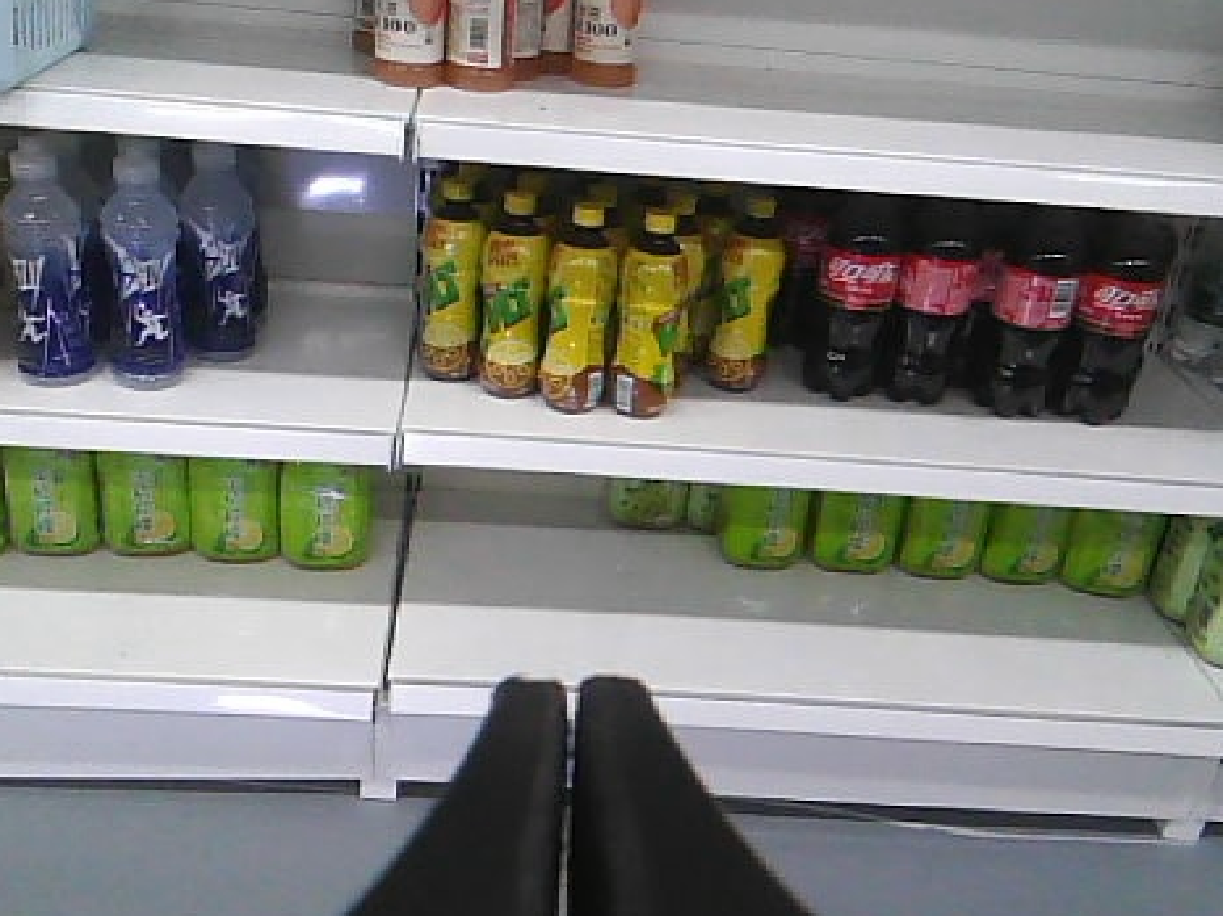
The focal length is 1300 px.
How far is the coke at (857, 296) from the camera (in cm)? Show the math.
Actual span ≈ 7.4 cm
Edges: (819, 289), (891, 304)
Span in pixels = sqrt((891 - 819)^2 + (304 - 289)^2) = 74 px
Distance = focal length * actual span / span in pixels = 1300 * 7.4 / 74 = 130.0 cm
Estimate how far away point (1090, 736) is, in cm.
134.8
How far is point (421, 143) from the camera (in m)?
1.095
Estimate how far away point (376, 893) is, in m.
0.079
